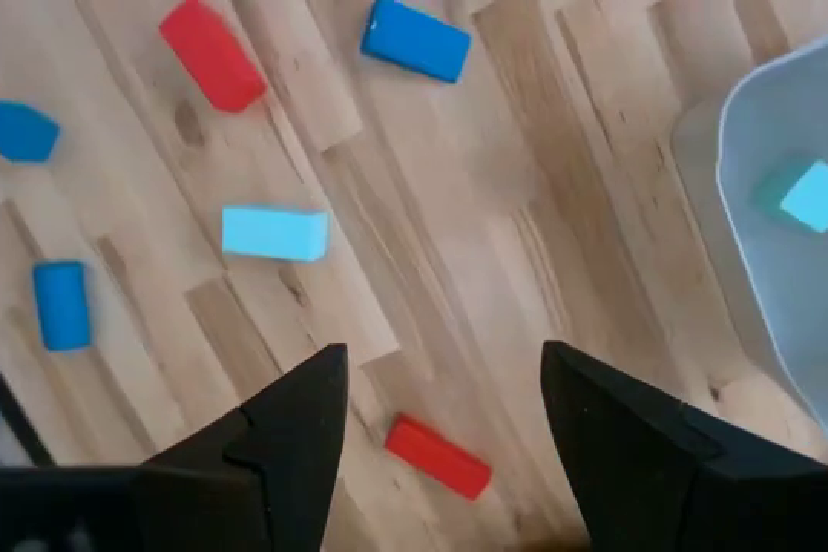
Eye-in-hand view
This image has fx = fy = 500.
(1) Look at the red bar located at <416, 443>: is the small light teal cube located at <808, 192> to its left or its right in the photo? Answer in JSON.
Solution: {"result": "right"}
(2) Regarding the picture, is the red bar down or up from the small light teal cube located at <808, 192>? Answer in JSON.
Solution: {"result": "down"}
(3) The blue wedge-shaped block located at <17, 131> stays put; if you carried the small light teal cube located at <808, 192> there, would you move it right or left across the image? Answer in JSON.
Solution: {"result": "left"}
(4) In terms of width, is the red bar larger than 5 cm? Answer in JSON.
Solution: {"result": false}
